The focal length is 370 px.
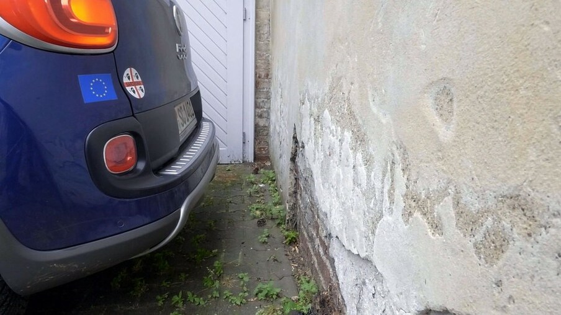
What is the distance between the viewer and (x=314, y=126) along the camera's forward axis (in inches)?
79.8

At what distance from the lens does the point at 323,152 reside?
6.10 feet

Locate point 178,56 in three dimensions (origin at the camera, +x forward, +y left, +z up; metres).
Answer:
(2.06, 0.57, 0.57)

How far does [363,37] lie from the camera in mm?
1265

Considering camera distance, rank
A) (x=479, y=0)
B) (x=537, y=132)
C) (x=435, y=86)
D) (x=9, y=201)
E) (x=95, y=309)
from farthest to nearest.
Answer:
(x=95, y=309), (x=9, y=201), (x=435, y=86), (x=479, y=0), (x=537, y=132)

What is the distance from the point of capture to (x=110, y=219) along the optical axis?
4.80 ft

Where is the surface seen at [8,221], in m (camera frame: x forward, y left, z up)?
(1.27, 0.94, -0.22)

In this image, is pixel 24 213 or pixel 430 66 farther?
pixel 24 213

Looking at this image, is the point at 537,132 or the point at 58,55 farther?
the point at 58,55

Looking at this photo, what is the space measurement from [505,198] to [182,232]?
2585 millimetres

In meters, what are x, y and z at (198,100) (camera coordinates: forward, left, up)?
(2.56, 0.57, 0.40)

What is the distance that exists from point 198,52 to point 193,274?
2719 millimetres

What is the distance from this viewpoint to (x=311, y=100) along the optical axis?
207 cm

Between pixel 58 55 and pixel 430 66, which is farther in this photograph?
pixel 58 55

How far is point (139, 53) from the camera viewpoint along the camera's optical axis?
1.63 meters

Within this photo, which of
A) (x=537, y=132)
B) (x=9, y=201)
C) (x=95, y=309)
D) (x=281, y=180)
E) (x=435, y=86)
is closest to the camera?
(x=537, y=132)

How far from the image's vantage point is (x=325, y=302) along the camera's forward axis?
6.04 feet

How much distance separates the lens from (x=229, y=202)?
3475 mm

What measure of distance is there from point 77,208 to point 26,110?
1.29 ft

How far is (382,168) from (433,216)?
29 cm

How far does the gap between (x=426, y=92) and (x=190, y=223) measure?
2.52 metres

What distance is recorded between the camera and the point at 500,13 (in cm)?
63

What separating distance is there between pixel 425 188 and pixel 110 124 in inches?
45.9
